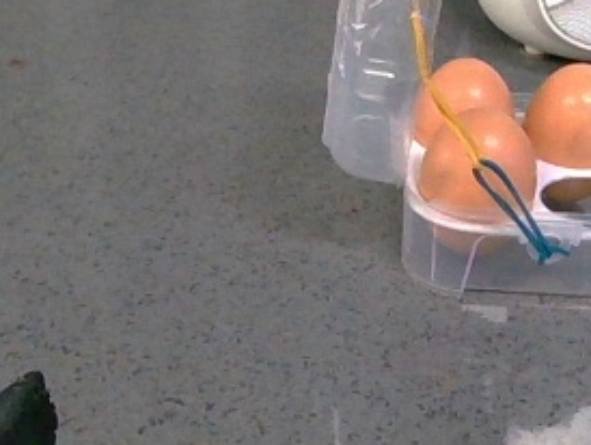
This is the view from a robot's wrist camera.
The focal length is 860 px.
Q: What's the as-the-crow-flies distance from the spot at column 143, row 314 to the spot at column 199, row 76?
(A) 0.024m
(B) 0.050m
(C) 0.103m
(D) 0.212m
A: D
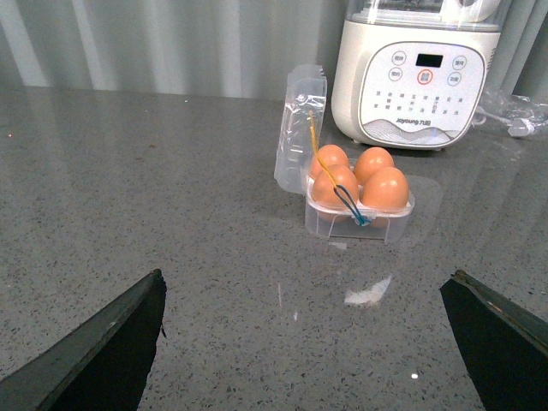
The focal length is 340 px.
Q: What's the as-the-crow-flies distance from the spot at column 422, row 235 to the spot at column 398, row 312?
(A) 0.231m
(B) 0.025m
(C) 0.110m
(D) 0.052m
A: C
